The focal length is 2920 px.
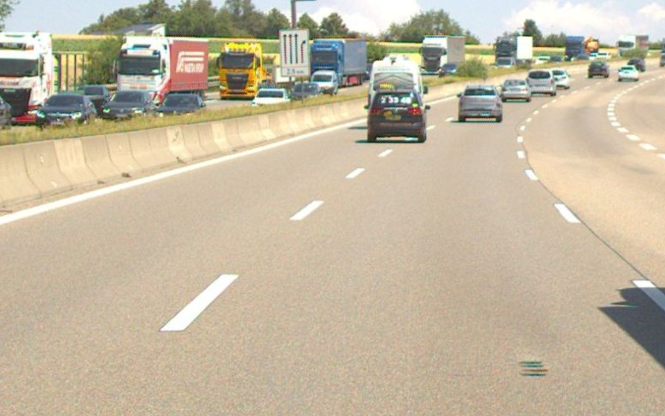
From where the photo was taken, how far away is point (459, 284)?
80.8 ft

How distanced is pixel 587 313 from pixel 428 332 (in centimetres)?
232

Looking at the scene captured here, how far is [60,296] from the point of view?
22.8 metres

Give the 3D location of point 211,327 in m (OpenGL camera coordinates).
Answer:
(-0.82, -0.81, -19.94)

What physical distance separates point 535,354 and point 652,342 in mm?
1415

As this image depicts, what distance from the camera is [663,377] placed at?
54.4 ft

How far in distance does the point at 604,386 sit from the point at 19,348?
13.1ft

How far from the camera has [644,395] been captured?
1558 centimetres

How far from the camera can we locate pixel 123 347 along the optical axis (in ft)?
59.9

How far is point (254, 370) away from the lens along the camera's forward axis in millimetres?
16669

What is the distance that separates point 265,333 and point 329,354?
1543mm

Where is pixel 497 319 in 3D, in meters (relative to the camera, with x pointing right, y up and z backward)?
(1.17, -0.79, -20.84)

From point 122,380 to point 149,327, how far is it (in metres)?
3.68

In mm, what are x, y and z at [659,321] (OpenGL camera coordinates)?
(2313, -801, -20690)

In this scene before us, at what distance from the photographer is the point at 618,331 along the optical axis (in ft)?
65.1

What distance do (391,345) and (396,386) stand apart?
2.71 m

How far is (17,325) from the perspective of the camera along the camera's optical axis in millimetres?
19710

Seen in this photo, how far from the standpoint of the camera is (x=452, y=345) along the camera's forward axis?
18647 mm
